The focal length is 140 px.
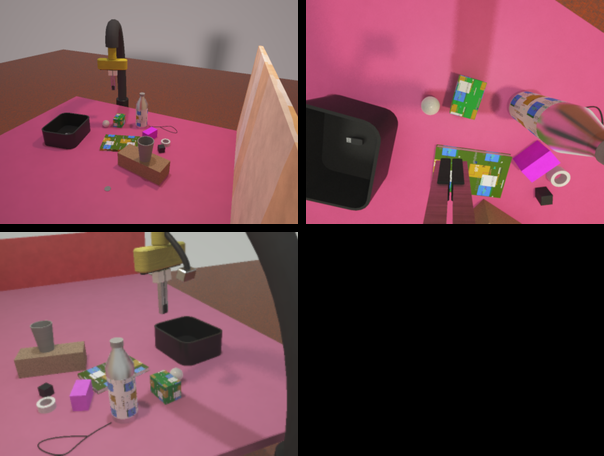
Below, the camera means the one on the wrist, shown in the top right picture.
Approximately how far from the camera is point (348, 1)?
0.895 feet

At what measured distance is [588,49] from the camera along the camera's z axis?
0.296 m

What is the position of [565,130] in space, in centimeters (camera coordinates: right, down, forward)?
(13.0, 2.2, 16.8)

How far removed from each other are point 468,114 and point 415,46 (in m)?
0.178

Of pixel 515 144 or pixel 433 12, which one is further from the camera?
pixel 515 144

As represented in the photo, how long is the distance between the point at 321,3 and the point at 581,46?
0.520m

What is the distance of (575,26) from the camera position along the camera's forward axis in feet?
0.933

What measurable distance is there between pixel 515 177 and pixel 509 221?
0.128 metres

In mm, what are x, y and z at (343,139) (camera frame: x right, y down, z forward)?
(-270, 68, 348)

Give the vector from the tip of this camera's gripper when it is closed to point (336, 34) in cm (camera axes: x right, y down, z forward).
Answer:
(-23.6, -19.7, 18.1)

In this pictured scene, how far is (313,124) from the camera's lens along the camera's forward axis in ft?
1.017

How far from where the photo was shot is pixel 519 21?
282 mm

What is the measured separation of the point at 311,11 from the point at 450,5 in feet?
0.883

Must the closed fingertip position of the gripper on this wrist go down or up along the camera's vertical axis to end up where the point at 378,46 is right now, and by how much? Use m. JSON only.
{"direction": "up", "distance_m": 0.176}

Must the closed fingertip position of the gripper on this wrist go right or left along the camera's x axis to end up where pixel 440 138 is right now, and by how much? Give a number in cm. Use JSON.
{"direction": "left", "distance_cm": 3.3}

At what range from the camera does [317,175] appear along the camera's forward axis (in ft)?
1.124

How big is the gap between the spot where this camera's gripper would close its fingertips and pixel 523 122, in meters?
0.193

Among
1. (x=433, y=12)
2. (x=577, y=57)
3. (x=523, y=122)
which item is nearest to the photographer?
(x=523, y=122)

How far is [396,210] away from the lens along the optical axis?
0.412 metres

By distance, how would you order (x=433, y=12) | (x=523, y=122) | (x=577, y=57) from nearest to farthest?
(x=523, y=122), (x=433, y=12), (x=577, y=57)

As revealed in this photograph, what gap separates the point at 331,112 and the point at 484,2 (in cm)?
34.1

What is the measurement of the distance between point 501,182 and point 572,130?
0.262 m

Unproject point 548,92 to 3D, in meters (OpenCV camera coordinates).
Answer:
(0.208, -0.043, 0.320)

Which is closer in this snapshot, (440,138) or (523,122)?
(523,122)

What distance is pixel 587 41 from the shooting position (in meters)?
0.292

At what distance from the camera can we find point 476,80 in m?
0.259

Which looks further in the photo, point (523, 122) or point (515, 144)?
point (515, 144)
